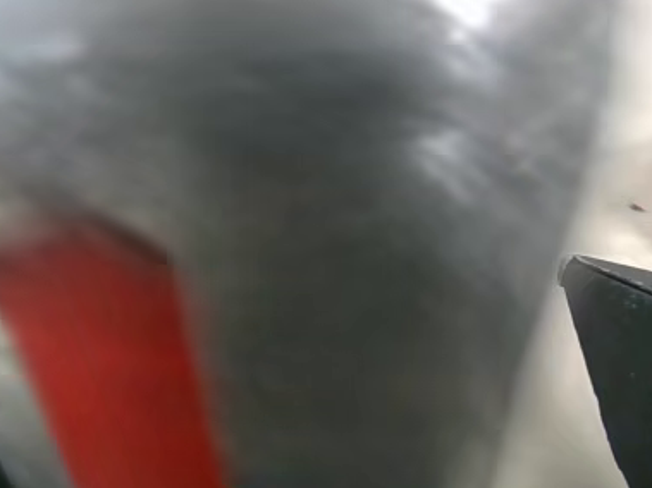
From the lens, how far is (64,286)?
0.117 meters

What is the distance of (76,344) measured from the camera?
10.1cm

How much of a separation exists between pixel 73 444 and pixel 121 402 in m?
0.016

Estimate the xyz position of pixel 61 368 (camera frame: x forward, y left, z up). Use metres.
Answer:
(0.092, 0.037, -0.017)

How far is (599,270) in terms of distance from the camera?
0.315ft

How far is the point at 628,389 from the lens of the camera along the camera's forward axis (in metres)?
0.084

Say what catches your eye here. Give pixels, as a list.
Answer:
- jar [227, 220]

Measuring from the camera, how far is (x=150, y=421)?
9.6 cm

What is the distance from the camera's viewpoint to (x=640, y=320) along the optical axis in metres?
0.085

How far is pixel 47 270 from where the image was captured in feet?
0.403

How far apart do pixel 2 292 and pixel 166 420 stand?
3.6cm

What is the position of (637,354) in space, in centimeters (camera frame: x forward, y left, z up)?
(8.4, -3.7, -1.3)

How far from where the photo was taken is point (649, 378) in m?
0.081

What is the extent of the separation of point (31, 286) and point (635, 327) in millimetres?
92
